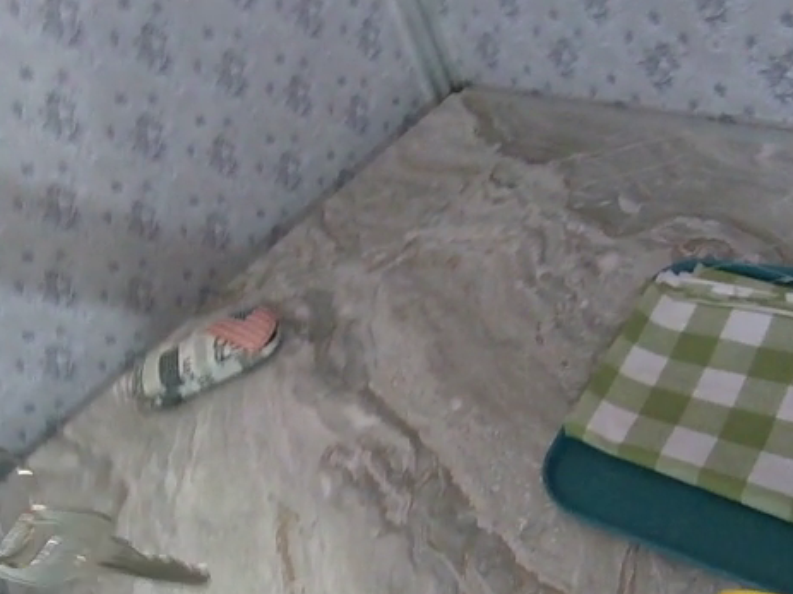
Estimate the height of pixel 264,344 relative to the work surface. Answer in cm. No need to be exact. about 2 cm
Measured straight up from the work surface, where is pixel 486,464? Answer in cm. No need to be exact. about 0 cm
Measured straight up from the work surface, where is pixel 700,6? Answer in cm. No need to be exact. about 9 cm
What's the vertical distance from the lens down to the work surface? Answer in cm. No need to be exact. about 38 cm
